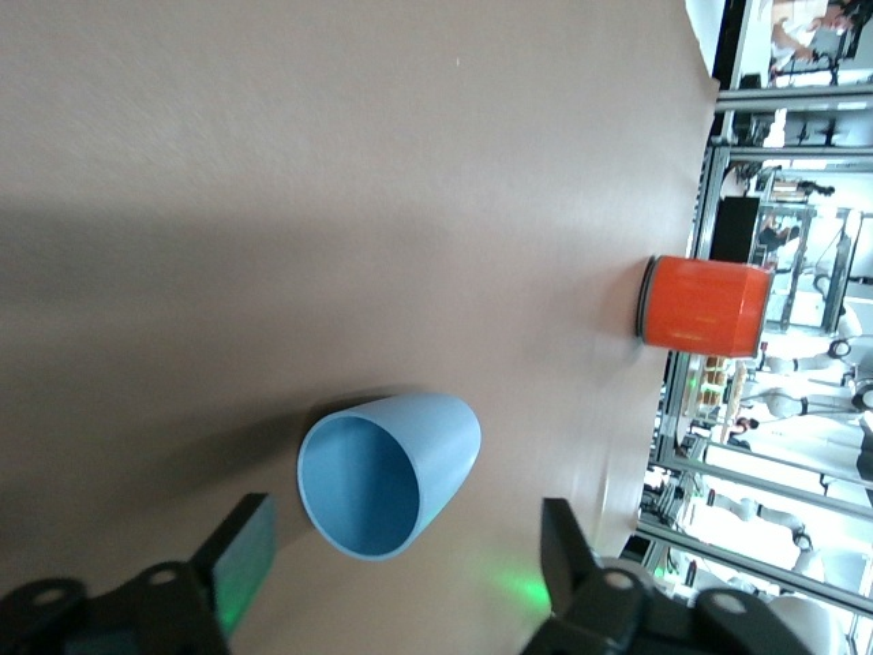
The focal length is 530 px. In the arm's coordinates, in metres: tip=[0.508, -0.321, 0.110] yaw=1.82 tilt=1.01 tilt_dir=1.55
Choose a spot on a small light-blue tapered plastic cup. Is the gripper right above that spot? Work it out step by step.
Small light-blue tapered plastic cup: pixel (386, 463)
Spot straight below the gripper: (184, 436)
Error right in the picture ≈ 0.123 m
Error up in the picture ≈ -0.076 m
Picture right, in the arm's axes = (cos(yaw), sin(yaw)) = (cos(1.82), sin(1.82)) = (-0.247, 0.969)
Picture up, in the arm's axes = (-sin(yaw), cos(yaw)) = (-0.969, -0.247)
Move = error right × picture right + error up × picture up = 0.123 × (-0.247, 0.969) + (-0.076) × (-0.969, -0.247) = (0.043, 0.138) m
New position = tip + move = (0.508, -0.321) + (0.043, 0.138) = (0.551, -0.183) m
Length of the move = √(0.043² + 0.138²) = 0.145 m
Lined up (within 0.02 m)? 0.145 ≥ 0.02, so no
